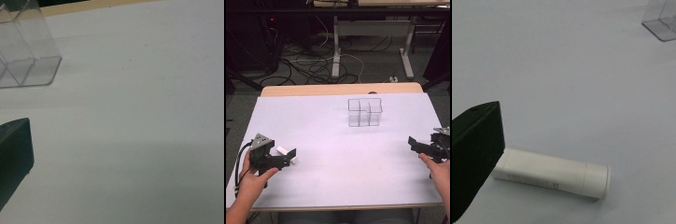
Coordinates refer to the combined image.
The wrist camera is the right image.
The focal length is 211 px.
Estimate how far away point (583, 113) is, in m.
0.218
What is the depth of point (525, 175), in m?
0.154
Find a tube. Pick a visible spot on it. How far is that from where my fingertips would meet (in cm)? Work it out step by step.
Where the fingertips would meet: at (607, 111), depth: about 11.2 cm
Tube: at (553, 175), depth: about 15.3 cm
Ahead = object depth - fingertip depth = 15.3 - 11.2 = 4.1 cm
Right of the fingertips: about -3.6 cm
Down from the fingertips: about 4.7 cm
Distance = sqrt(ahead^2 + right^2 + down^2) = sqrt(4.1^2 + (-3.6)^2 + 4.7^2) = 7.2 cm
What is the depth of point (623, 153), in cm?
19.6
